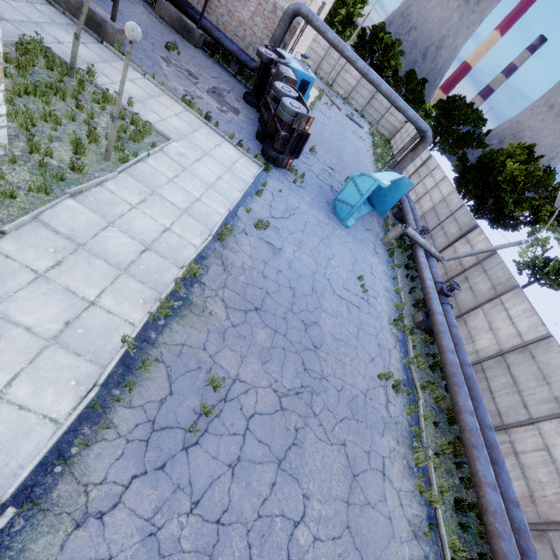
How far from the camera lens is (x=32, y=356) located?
4.63 meters

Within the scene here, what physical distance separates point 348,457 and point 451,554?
3659mm

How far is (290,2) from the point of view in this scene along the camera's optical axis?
58.3 feet

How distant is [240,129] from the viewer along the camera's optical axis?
14.5 m

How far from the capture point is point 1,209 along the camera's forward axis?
222 inches

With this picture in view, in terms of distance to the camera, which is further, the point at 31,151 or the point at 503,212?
the point at 503,212

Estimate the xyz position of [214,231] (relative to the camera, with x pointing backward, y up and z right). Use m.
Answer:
(-8.70, 1.51, -2.02)

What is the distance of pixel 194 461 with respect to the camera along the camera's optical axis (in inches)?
200

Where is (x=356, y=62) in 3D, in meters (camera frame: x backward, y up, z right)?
(-17.27, 13.41, 4.72)

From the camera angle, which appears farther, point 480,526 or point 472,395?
point 472,395

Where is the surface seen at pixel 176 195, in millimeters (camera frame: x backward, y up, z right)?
(-8797, 2653, -3258)

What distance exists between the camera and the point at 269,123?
575 inches

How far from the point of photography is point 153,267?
22.6ft

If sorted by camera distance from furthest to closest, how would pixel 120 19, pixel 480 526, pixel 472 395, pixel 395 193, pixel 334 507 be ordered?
pixel 395 193, pixel 120 19, pixel 472 395, pixel 480 526, pixel 334 507

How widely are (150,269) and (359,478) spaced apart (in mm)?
7185

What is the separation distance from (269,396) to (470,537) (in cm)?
711

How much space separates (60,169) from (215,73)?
13.9 m

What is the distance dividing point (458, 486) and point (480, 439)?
167 cm

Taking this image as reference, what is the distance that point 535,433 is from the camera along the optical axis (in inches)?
381

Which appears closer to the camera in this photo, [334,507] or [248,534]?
[248,534]

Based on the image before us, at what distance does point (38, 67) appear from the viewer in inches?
337

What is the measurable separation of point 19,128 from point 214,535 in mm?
9857

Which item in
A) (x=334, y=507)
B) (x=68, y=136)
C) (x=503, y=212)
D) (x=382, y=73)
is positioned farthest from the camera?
(x=382, y=73)
